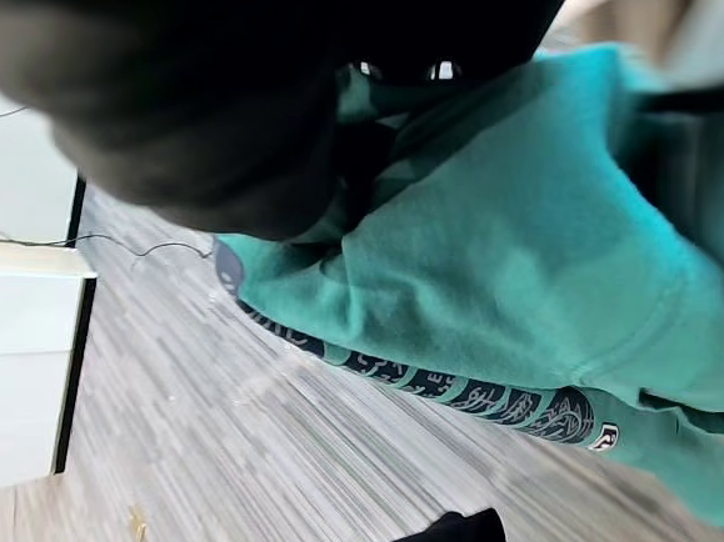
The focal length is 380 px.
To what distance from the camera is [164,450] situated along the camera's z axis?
4.046ft

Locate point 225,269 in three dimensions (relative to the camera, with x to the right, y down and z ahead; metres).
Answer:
(-0.035, 0.000, 0.097)

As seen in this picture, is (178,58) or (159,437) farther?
(159,437)

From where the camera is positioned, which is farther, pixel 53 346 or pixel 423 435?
pixel 53 346

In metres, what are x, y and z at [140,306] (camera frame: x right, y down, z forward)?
(-0.842, 0.136, 1.441)

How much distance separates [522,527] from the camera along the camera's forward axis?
605mm

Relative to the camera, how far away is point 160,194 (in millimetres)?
65

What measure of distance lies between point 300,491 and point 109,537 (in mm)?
1044

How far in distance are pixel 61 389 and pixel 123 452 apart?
49.8cm

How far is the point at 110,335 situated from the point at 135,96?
1.83 m

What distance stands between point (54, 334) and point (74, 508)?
753 mm

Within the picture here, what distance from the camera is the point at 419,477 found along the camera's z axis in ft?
2.38

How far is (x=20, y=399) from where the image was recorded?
1.52 m

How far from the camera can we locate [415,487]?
2.383 ft

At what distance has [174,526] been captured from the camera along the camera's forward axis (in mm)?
1148

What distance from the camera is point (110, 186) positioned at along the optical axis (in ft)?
0.21

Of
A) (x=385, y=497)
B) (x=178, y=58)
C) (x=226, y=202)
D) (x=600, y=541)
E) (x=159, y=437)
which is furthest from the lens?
(x=159, y=437)

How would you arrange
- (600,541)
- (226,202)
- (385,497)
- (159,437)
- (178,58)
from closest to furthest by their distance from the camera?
1. (178,58)
2. (226,202)
3. (600,541)
4. (385,497)
5. (159,437)

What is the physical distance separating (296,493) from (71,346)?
4.346 feet

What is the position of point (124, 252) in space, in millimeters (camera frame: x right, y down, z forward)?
(-979, -74, 1568)

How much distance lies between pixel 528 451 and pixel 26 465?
2059 mm

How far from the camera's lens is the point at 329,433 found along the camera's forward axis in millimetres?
858

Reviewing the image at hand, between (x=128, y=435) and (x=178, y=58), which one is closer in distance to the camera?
(x=178, y=58)
